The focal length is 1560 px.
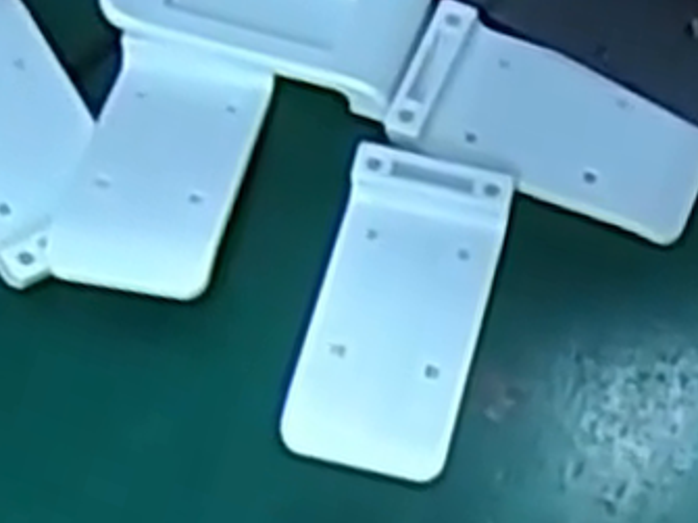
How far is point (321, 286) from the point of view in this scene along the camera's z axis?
0.879 feet

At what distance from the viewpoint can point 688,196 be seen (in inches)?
10.65

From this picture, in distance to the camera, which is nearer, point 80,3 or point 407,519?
point 407,519

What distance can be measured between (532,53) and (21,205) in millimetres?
94

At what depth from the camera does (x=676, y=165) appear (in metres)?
0.27

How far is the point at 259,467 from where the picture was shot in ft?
0.85

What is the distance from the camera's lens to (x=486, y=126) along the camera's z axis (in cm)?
27.8

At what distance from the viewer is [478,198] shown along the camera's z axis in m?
0.27

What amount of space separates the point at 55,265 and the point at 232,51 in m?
0.05

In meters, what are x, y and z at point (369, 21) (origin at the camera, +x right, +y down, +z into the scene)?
(0.004, -0.043, 0.283)

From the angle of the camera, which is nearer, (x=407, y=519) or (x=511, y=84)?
(x=407, y=519)

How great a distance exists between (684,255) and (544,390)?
0.114 ft

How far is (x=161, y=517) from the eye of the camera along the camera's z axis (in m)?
0.26

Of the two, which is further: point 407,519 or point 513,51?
point 513,51

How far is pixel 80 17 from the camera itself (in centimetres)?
28.7

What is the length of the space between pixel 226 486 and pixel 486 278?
2.22 inches

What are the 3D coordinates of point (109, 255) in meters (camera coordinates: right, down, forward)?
(-0.040, -0.001, 0.262)

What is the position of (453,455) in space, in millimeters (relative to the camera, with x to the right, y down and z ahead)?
(17, 32, 257)

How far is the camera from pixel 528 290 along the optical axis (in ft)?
0.89

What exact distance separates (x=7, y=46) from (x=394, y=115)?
0.07 m

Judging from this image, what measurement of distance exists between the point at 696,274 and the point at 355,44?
0.07 m
